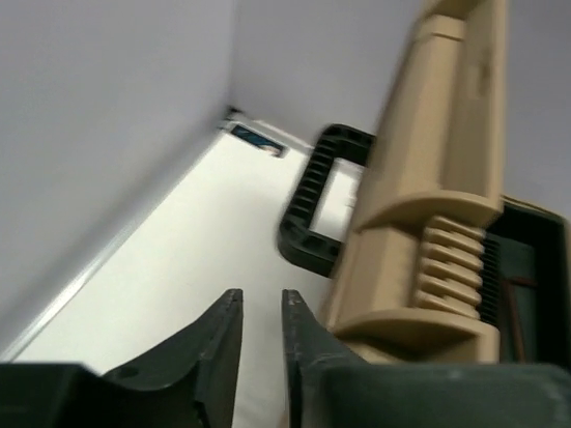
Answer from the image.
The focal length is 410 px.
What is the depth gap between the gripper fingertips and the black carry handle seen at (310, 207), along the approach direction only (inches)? About 5.0 in
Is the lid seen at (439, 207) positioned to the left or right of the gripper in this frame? Right
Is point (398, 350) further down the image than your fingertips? Yes
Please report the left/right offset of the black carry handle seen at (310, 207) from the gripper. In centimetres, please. Right 2.9 cm
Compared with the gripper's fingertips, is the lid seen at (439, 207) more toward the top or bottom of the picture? Top
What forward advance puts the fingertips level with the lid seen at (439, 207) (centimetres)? About 3.1 cm
